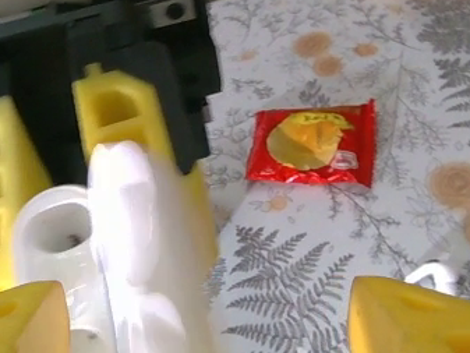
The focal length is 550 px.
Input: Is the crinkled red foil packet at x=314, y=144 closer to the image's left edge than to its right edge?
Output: no
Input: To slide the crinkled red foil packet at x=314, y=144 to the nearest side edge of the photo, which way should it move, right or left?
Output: right
